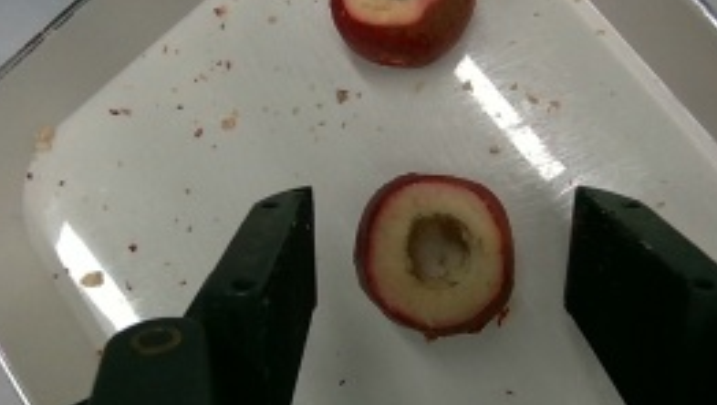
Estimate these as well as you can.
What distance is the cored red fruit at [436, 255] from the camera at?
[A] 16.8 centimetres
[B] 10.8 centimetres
[B]
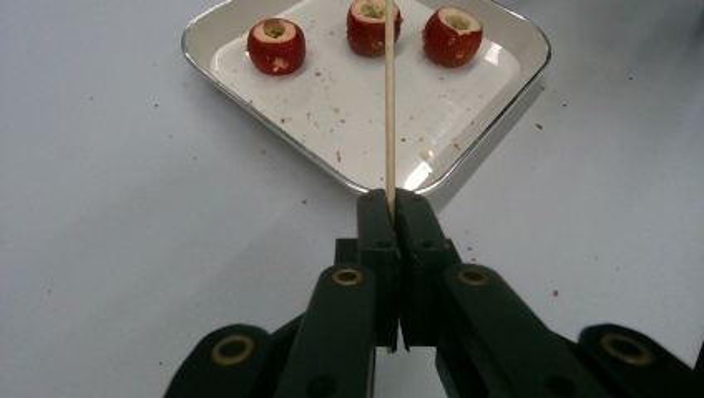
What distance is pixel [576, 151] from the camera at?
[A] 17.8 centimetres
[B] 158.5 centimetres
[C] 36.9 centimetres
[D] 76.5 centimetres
[A]
